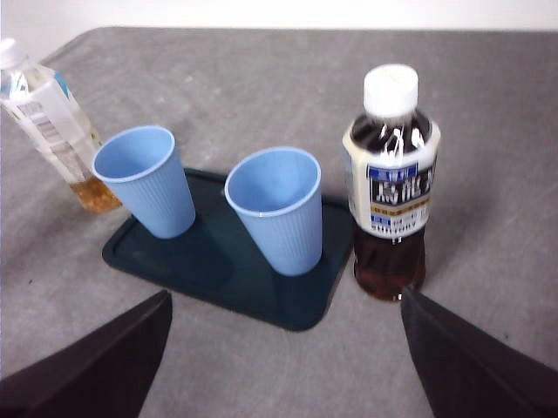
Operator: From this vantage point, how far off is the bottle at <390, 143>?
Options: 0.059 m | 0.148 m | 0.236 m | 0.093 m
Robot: 0.236 m
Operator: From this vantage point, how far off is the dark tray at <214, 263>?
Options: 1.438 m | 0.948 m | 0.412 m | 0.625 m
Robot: 0.412 m
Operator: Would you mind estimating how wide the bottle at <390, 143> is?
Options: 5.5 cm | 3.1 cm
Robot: 5.5 cm
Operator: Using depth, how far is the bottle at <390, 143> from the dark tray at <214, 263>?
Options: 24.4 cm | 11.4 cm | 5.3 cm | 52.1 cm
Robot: 24.4 cm
